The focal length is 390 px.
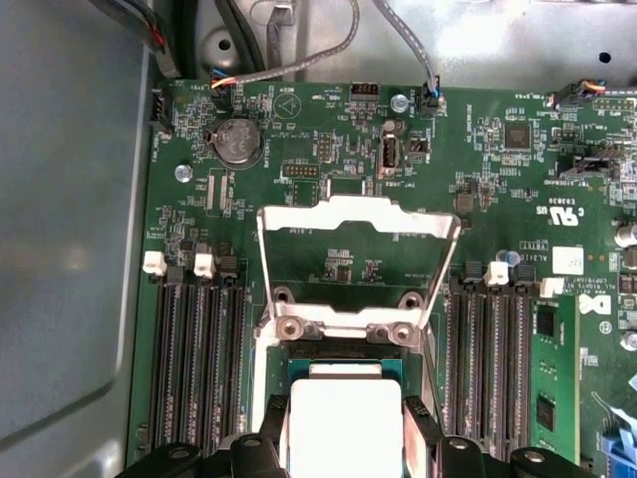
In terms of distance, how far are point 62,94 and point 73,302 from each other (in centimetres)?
6.8

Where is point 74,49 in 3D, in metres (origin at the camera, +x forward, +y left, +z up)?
(0.127, 0.080, 0.064)

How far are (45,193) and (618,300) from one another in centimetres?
21.9

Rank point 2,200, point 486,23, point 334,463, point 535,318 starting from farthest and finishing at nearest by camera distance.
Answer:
point 486,23
point 535,318
point 334,463
point 2,200

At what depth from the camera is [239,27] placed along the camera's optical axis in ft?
0.628

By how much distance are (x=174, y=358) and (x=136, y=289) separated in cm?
3.5

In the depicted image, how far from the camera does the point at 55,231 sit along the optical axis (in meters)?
0.123

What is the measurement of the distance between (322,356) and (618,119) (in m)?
0.165

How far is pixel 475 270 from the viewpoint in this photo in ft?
0.493

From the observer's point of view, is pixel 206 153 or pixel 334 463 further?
pixel 206 153

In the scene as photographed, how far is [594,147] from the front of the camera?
171 millimetres

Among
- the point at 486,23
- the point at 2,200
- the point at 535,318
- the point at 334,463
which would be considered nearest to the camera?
the point at 2,200

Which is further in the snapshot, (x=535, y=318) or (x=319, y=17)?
(x=319, y=17)

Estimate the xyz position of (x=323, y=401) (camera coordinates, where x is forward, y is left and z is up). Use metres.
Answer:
(0.141, -0.002, -0.057)

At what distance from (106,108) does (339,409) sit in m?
0.141

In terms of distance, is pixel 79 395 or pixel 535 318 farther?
pixel 535 318

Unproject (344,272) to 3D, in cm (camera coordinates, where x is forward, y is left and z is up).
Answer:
(17.0, -1.1, -1.2)

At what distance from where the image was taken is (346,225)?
17.1 centimetres

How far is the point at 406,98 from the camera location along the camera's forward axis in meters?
0.175

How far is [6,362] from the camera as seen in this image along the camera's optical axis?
106mm

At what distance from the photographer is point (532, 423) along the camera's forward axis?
0.156m

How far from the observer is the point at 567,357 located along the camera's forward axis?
0.137 m

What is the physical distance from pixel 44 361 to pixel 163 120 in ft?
0.346
